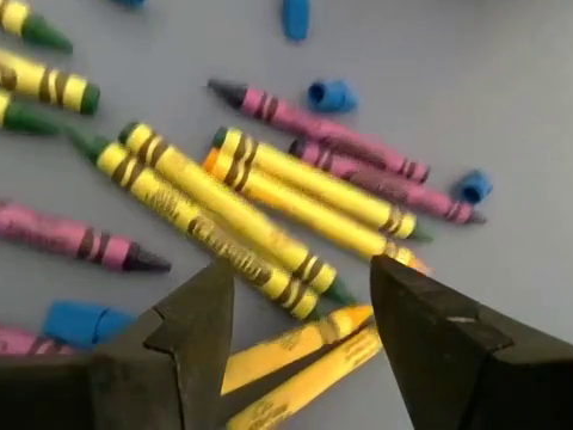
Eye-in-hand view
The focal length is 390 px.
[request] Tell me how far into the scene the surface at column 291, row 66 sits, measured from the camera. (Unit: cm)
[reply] 15.0
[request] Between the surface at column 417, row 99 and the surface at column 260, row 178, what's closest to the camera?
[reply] surface at column 260, row 178
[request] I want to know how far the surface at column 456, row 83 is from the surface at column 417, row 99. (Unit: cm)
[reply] 3.1
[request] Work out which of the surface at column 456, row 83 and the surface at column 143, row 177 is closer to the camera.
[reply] surface at column 143, row 177
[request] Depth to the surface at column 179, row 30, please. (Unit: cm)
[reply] 13.2
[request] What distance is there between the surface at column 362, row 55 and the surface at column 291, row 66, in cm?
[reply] 3.7
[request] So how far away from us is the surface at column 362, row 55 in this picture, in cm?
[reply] 16.8
